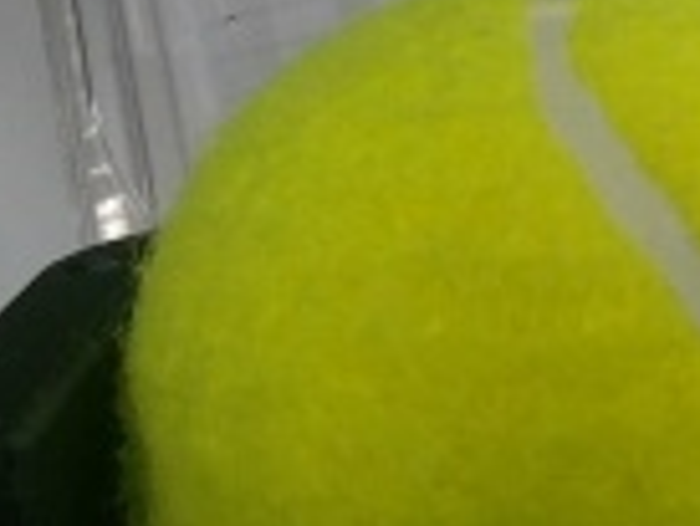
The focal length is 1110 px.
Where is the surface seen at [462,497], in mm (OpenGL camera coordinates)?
(6, -13, -61)

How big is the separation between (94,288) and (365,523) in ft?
0.127

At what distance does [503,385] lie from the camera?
0.202 feet

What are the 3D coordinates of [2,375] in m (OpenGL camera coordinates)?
(-0.024, -0.008, -0.080)

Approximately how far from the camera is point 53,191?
9.95 inches

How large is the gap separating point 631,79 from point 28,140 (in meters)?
0.212

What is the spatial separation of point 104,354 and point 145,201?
6.58 inches

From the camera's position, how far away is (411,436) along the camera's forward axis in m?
0.062

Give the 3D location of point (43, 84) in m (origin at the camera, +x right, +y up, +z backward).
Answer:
(-0.068, 0.040, -0.265)

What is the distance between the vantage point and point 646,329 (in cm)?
6.1

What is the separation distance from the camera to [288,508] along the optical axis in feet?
0.213

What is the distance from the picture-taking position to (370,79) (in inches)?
2.90

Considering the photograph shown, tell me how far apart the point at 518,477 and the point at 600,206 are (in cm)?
1.6

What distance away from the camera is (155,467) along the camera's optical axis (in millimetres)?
76

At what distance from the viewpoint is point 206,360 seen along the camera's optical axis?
7.1cm

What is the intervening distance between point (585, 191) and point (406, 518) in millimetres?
21

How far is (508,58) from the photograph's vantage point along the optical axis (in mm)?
70
